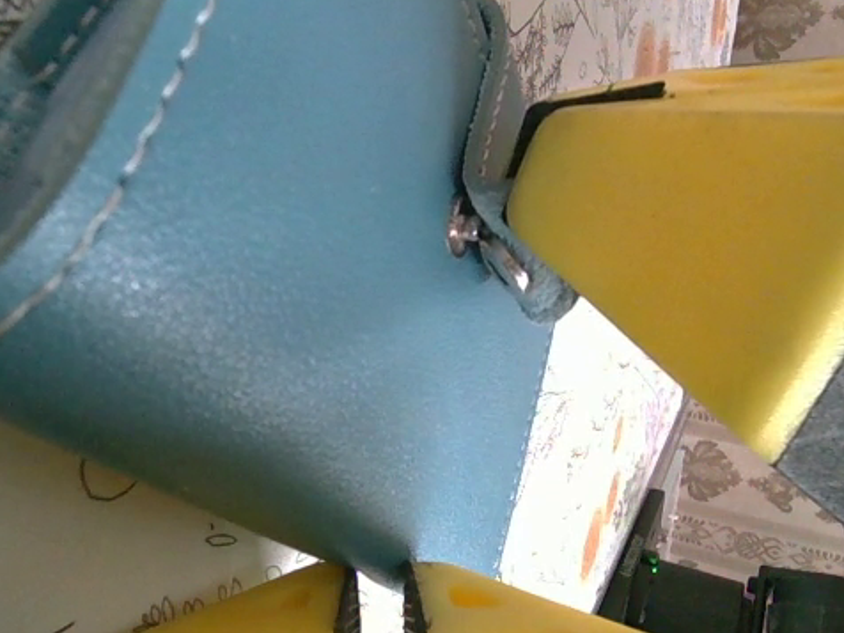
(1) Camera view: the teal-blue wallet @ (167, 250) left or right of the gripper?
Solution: left
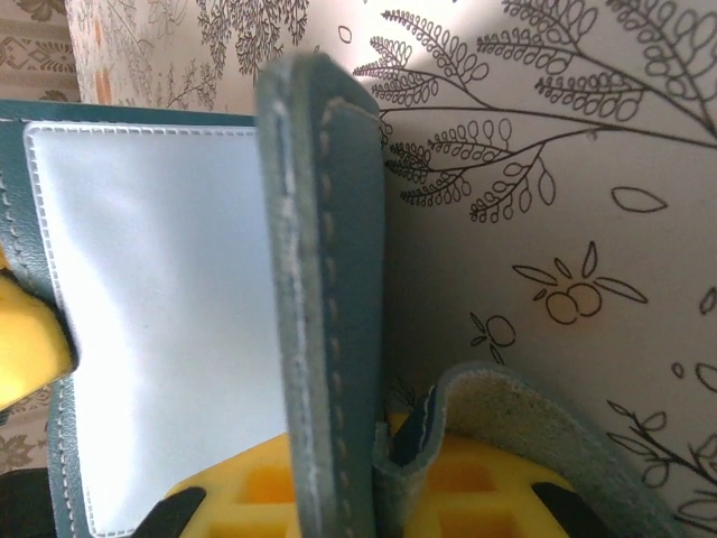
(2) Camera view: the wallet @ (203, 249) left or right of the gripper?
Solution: left
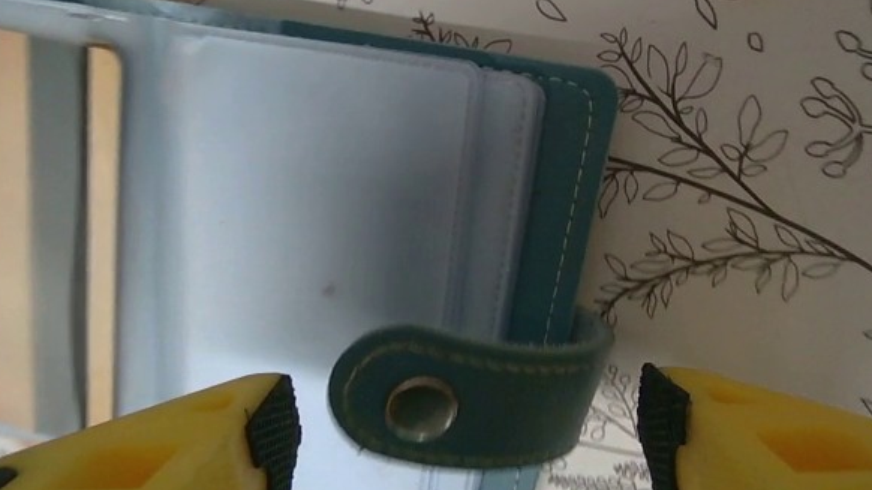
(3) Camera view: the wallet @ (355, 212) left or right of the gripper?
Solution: left
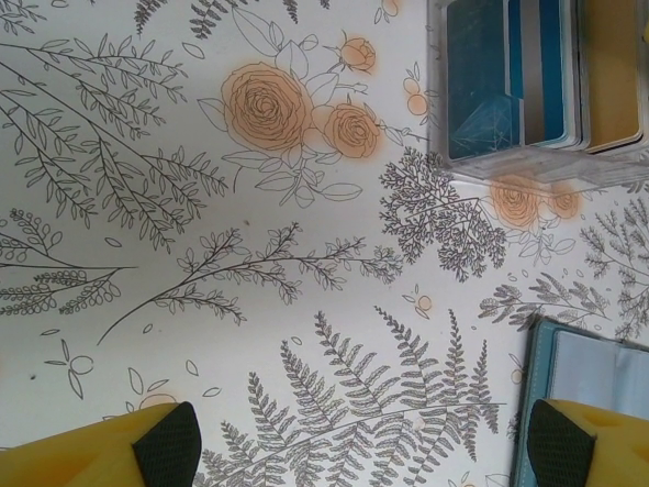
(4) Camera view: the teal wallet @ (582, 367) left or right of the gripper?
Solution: right
